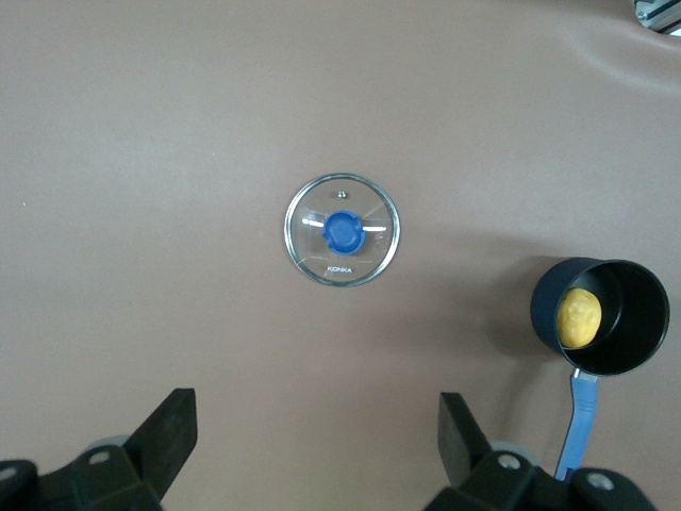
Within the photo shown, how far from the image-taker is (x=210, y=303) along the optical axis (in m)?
0.63

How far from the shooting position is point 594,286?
0.66 m

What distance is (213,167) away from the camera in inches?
23.91

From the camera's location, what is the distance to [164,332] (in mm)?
631

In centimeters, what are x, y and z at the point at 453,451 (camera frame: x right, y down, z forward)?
(3.5, 6.1, 13.1)

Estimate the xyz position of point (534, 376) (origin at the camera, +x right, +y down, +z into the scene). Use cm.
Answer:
(31.3, 19.0, 67.2)

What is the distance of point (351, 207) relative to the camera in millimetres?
623

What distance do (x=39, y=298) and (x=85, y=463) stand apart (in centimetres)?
64.8

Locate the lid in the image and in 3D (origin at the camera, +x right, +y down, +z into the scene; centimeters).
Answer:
(344,229), at (0.1, -4.2, 56.9)

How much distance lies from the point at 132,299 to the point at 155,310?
0.04m

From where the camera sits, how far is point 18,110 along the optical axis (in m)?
0.58

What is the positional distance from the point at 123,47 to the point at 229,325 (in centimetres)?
42.9

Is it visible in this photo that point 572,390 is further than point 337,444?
No

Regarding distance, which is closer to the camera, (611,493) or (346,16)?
(611,493)

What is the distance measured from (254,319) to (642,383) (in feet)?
2.12

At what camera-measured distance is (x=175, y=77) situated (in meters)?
0.59

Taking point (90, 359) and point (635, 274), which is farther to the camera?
point (90, 359)

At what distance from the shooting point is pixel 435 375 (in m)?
0.66
